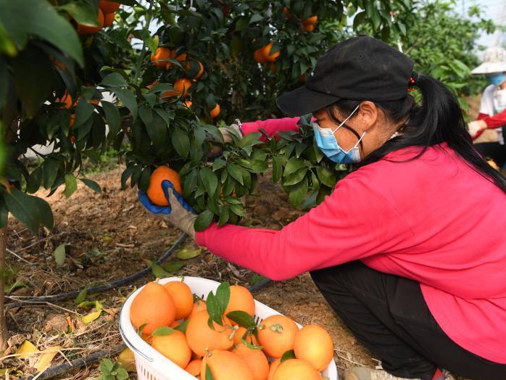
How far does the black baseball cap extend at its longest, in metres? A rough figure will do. 0.3 metres
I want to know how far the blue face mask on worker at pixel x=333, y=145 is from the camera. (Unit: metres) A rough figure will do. 1.4 metres
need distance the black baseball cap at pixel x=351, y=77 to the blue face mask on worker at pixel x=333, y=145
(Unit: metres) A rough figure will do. 0.2 metres
